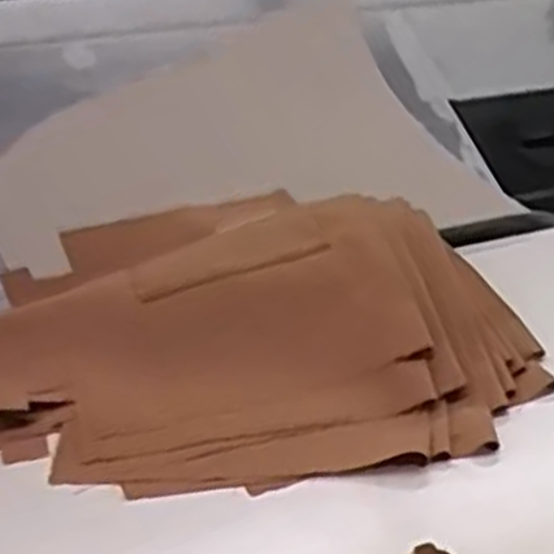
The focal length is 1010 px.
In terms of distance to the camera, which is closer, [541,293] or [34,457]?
[34,457]

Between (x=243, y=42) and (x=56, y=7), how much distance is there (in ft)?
0.550

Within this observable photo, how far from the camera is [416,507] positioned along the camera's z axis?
470 mm

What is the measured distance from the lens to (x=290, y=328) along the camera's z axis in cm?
55.9

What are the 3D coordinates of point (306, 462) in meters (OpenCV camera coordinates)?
(0.014, 0.091, 0.492)

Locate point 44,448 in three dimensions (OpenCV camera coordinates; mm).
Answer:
(-116, 87, 517)

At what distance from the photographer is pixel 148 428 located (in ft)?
1.686

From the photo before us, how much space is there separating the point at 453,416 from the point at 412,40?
2.224 feet

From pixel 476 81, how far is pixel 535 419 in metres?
0.705

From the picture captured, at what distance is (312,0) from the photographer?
103.8cm

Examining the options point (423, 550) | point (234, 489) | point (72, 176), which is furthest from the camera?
point (72, 176)

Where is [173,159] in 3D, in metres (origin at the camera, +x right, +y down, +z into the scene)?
(-0.088, -0.100, 0.912)

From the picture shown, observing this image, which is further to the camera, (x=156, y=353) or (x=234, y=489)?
(x=156, y=353)

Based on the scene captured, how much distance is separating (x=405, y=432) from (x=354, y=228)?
0.164 m

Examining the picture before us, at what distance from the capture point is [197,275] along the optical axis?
1.949 feet

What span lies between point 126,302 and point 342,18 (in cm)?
51.7

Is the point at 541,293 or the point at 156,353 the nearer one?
the point at 156,353

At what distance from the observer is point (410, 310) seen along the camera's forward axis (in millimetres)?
561

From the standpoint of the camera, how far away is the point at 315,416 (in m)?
0.516

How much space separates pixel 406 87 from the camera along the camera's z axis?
3.235 ft

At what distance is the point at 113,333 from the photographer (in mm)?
564

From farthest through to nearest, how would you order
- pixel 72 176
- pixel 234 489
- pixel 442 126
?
pixel 442 126 → pixel 72 176 → pixel 234 489

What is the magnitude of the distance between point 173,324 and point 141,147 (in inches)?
13.75
